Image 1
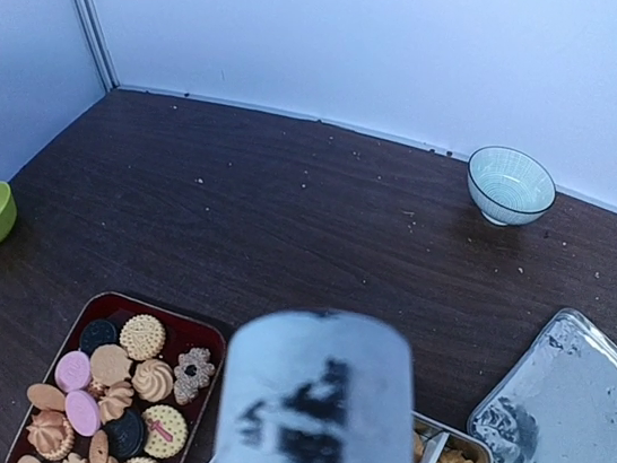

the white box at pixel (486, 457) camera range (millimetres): 231
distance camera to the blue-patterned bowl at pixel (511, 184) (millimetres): 436
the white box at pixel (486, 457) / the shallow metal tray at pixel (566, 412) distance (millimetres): 122
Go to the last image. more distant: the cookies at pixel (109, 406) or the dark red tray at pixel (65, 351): dark red tray
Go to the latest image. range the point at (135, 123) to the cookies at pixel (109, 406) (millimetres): 480
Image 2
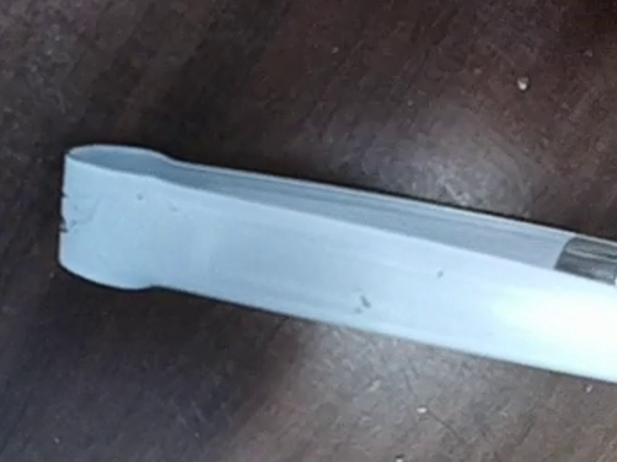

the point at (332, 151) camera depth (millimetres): 141
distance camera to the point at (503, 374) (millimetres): 163
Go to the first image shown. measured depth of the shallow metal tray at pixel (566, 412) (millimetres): 279
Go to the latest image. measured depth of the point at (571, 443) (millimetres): 175
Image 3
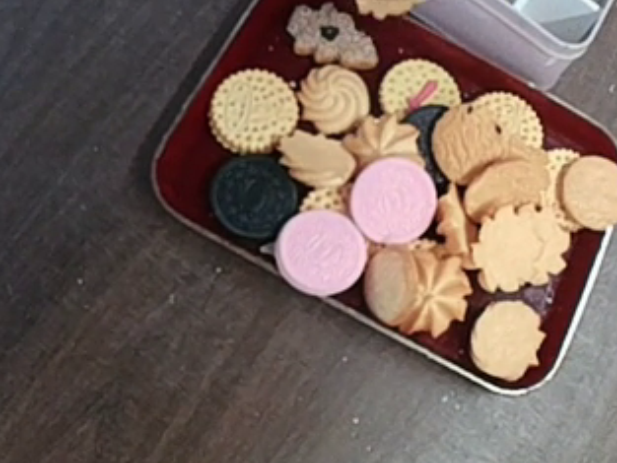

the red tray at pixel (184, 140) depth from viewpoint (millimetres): 349
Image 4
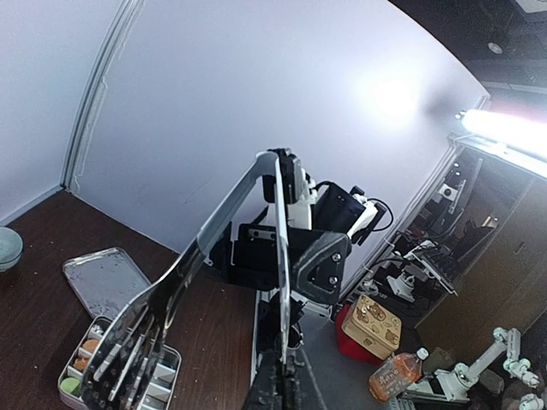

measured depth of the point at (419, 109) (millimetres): 723
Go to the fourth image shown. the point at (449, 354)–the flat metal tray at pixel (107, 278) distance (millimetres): 2936
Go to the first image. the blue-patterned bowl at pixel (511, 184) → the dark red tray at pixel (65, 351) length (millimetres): 543
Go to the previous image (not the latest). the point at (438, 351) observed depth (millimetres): 336
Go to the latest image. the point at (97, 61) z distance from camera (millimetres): 622
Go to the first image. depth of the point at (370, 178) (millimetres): 487
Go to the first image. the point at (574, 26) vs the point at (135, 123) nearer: point at (574, 26)
